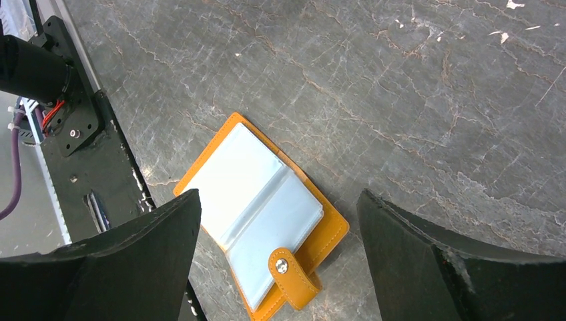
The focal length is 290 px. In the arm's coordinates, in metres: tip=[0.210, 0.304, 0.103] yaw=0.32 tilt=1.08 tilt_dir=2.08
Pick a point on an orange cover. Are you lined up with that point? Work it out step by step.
Orange cover: at (327, 235)
Spot straight below the gripper: (307, 197)
Gap right in the picture ≈ 0.014 m
Gap up in the picture ≈ -0.026 m
Picture right, in the arm's axes = (cos(yaw), sin(yaw)) = (cos(0.32), sin(0.32)) = (0.949, 0.315)
Picture up, in the arm's axes = (-sin(yaw), cos(yaw)) = (-0.315, 0.949)
Move = gap right × picture right + gap up × picture up = 0.014 × (0.949, 0.315) + (-0.026) × (-0.315, 0.949) = (0.021, -0.020) m
Target = tip + move = (0.210, 0.304) + (0.021, -0.020) = (0.231, 0.284) m
Length of the move = √(0.021² + (-0.020)²) = 0.029 m
Lined up (within 0.02 m)? 0.029 ≥ 0.02, so no
